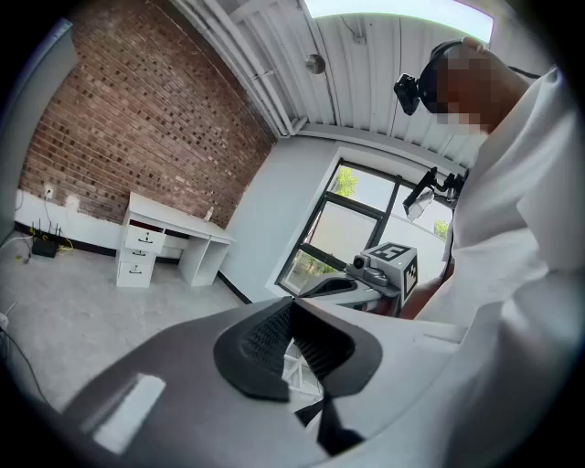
What's the depth of the surface at x=323, y=126 in this frame, in metres? Tell me briefly. -> About 1.91 m from the camera.
Work out whether the surface at x=239, y=181 or the surface at x=208, y=230 is the more distant one. Tell me briefly. -> The surface at x=239, y=181 is further away.
Guess how far the surface at x=270, y=218 is from the lens. Measure in metres. Tell me briefly. -> It's about 1.96 m away.
Tell me the distance between the camera and the surface at x=200, y=189. Measure in metres. Tell me briefly. -> Its depth is about 1.60 m.
